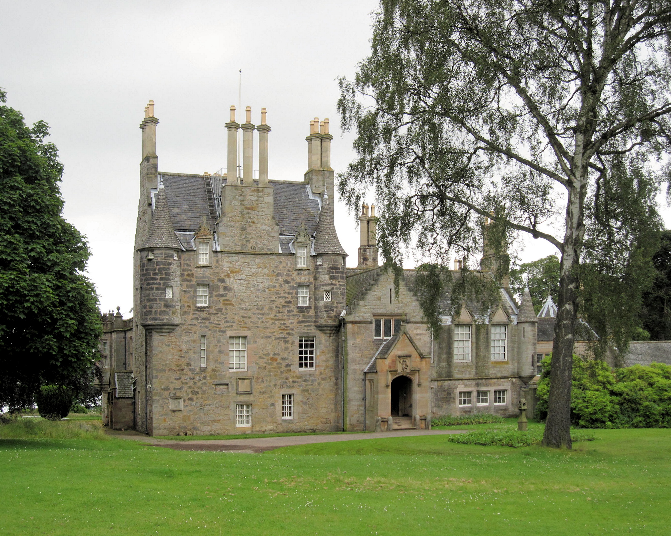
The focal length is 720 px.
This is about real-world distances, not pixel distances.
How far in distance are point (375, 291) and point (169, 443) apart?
13324 millimetres

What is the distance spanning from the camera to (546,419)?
80.2 ft

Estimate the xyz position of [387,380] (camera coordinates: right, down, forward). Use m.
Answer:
(2.68, 5.75, 37.03)

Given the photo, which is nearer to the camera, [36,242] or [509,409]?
[36,242]

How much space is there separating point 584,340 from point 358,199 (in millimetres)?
9512

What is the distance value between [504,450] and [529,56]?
13334 millimetres

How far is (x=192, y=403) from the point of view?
35.6m

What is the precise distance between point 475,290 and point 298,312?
14.0 metres

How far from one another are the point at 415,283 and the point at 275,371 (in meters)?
10.6

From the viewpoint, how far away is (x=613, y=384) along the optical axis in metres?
36.6

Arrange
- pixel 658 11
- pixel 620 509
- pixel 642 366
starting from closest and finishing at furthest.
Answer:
pixel 620 509 < pixel 658 11 < pixel 642 366

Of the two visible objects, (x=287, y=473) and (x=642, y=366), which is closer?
(x=287, y=473)

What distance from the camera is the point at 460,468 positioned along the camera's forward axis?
20484mm

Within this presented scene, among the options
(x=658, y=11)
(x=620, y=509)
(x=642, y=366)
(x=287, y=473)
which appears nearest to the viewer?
(x=620, y=509)

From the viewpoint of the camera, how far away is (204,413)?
35781mm

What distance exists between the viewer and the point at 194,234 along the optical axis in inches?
1439

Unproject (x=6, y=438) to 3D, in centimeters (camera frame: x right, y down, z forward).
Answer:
(-1231, 640, 2708)

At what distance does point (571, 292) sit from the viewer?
2338 cm

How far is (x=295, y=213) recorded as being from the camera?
3944 cm

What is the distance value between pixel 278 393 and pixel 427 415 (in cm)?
785

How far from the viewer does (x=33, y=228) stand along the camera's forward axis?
81.7 ft

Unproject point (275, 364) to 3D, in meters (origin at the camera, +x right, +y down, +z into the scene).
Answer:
(-3.13, 4.97, 37.38)

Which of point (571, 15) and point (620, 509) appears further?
point (571, 15)
